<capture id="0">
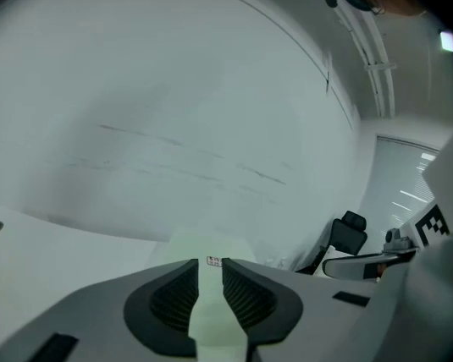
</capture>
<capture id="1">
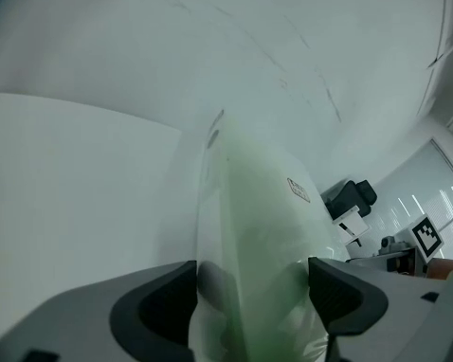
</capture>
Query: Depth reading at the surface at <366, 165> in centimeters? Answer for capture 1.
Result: 128.1 cm.
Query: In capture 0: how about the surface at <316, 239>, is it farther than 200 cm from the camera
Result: no
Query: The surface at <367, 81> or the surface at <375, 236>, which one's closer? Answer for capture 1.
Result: The surface at <367, 81> sits closer.
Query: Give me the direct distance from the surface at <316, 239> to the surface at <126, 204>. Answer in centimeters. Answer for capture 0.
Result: It comes to 196.4 cm.
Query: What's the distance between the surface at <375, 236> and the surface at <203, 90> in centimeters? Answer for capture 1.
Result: Roughly 248.0 cm in a straight line.
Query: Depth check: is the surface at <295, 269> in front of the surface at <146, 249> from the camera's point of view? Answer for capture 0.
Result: no
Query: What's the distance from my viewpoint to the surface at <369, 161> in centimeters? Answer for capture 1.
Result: The depth is 120.7 cm.
